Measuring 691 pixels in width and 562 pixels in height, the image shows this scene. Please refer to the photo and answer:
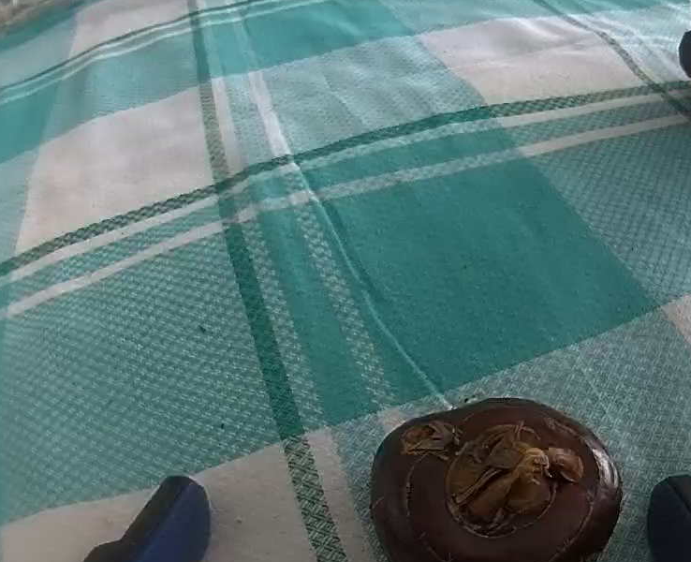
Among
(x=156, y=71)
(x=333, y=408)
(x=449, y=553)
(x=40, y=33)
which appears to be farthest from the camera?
(x=40, y=33)

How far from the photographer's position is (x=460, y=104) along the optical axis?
7.90 inches

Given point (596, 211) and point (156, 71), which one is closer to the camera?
point (596, 211)

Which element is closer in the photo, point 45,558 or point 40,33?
point 45,558

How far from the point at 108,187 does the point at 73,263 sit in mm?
37

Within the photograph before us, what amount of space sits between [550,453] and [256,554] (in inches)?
2.38

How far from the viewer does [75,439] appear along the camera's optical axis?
0.420 feet

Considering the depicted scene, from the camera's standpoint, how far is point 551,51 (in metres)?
0.23

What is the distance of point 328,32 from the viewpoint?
0.842 ft

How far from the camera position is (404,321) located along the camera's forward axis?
0.458 feet

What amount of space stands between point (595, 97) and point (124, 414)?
193 mm

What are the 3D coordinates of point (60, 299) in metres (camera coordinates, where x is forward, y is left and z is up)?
(0.162, 0.087, -0.004)

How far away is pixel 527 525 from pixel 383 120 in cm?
15.0

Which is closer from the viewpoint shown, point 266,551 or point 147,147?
point 266,551

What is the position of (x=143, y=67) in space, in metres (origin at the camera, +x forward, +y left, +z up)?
(0.261, 0.102, 0.105)

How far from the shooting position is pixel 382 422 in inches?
4.78

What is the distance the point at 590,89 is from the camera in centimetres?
20.3

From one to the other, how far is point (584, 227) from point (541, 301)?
33 millimetres

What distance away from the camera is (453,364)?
12.9 cm

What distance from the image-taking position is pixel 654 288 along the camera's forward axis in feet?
0.45

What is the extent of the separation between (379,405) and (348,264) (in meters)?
0.04

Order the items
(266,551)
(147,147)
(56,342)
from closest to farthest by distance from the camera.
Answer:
(266,551) → (56,342) → (147,147)

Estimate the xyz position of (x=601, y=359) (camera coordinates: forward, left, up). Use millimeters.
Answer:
(125, -59, -18)
